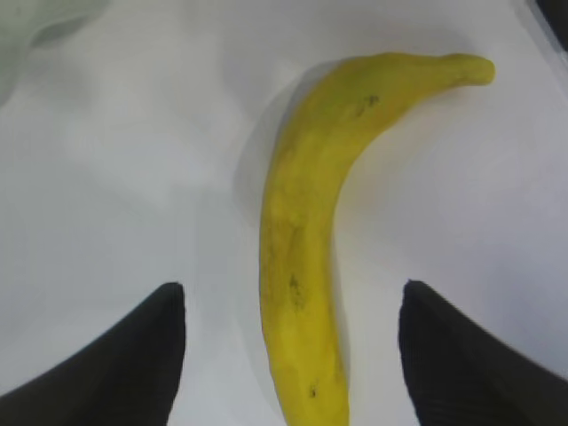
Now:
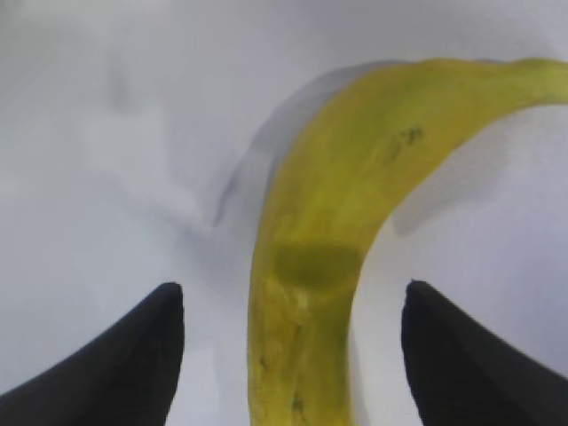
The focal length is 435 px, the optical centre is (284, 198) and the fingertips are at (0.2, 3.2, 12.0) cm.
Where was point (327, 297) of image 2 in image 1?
[315, 207]
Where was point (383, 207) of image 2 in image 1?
[354, 149]
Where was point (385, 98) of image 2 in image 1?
[353, 75]
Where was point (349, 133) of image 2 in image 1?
[329, 98]
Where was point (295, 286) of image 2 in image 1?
[294, 198]
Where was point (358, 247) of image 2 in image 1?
[336, 175]
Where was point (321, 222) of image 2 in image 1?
[311, 156]
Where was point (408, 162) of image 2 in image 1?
[369, 118]
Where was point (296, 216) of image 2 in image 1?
[295, 151]
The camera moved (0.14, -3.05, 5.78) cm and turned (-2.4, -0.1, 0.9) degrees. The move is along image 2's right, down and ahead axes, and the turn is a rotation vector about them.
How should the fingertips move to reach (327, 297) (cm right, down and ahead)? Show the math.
Match in image 1: (315, 207)
Lens distortion: small
Without the rotation = (315, 207) rotated by (2.4, 0.1, -0.9) degrees = (316, 188)
Disparity in y = 188 - 297 = -109 px
Pixels from centre = 188 - 198 = -10 px
Depth = (focal length * move down - pixels from centre * move ahead) / disparity = (435 * (-3.05) - (-10) * 5.78) / (-109) = (-1326.75 - (-57.8)) / (-109) = -1268.95 / (-109) = 11.6 cm
Right of the camera = (x - centre x) * depth / focal length = (327 - 284) * 11.6 / 435 = 1.1 cm
Down from the camera = (y - centre y) * depth / focal length = (297 - 198) * 11.6 / 435 = 2.6 cm
Offset = (right, down, depth) - fingertips = (1.1, 2.6, 11.6) - (0.2, 3.2, 12.0) = (0.9, -0.6, -0.4) cm
Between the fingers? yes
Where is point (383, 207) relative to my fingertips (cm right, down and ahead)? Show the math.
Match in image 1: (354, 149)
Lens distortion: small
Without the rotation = (354, 149) rotated by (2.4, 0.1, -0.9) degrees = (354, 129)
Disparity in y = 129 - 207 = -78 px
Pixels from centre = 129 - 198 = -69 px
Depth = (focal length * move down - pixels from centre * move ahead) / disparity = (435 * (-3.05) - (-69) * 5.78) / (-78) = (-1326.75 - (-398.82)) / (-78) = -927.93 / (-78) = 11.9 cm
Right of the camera = (x - centre x) * depth / focal length = (383 - 284) * 11.9 / 435 = 2.7 cm
Down from the camera = (y - centre y) * depth / focal length = (207 - 198) * 11.9 / 435 = 0.2 cm
Offset = (right, down, depth) - fingertips = (2.7, 0.2, 11.9) - (0.2, 3.2, 12.0) = (2.5, -3.0, -0.1) cm
Between the fingers? no
